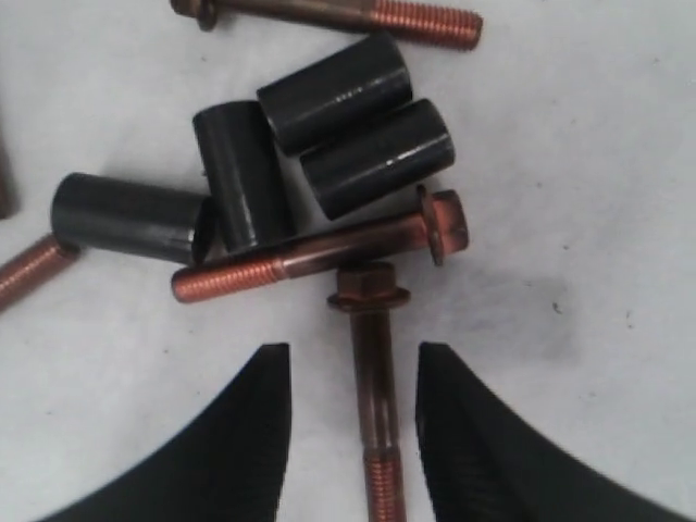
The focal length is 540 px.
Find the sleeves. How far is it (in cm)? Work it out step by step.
Pixel: (375, 157)
Endpoints: (312, 190), (446, 127)
Size in the image = sqrt((446 - 312)**2 + (190 - 127)**2) = 148 px
Physical size ~ 3.5 cm
Distance from the camera = focal length * physical size / size in the image = 540 * 3.5 / 148 = 12.8 cm
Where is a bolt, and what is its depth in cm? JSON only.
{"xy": [375, 404], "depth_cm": 13.5}
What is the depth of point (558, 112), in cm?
14.0
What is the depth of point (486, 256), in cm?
14.2
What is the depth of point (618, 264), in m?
0.142
